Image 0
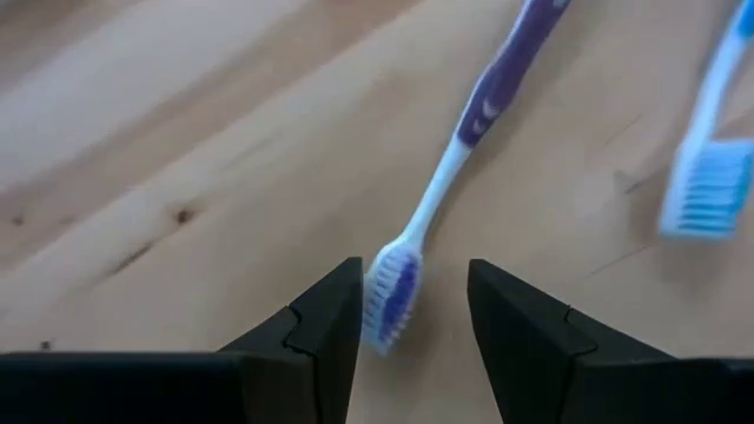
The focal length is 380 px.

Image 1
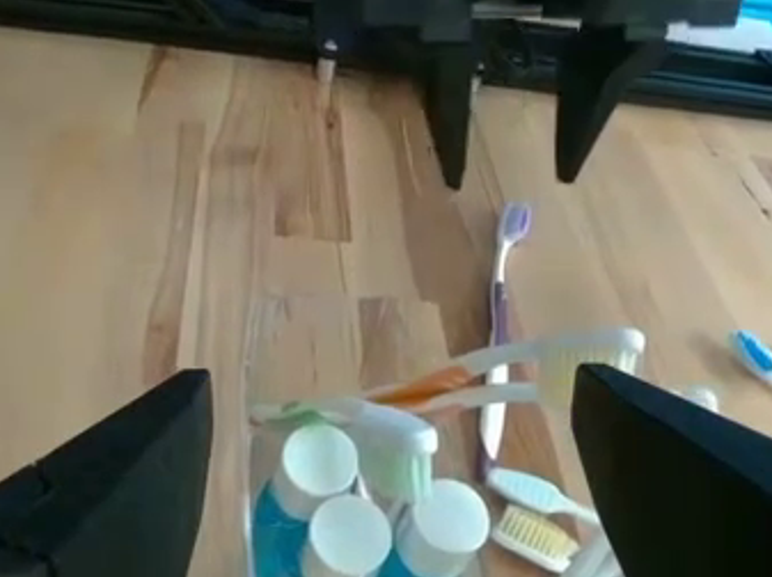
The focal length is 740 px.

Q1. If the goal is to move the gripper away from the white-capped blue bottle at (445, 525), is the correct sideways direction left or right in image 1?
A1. Left.

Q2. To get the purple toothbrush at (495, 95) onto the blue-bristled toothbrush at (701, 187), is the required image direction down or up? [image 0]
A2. Down.

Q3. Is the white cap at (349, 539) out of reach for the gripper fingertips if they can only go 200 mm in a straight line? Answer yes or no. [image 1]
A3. No.

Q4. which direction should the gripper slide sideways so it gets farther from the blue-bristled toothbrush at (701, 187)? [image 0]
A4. Left.

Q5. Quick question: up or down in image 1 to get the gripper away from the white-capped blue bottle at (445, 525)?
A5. Up.

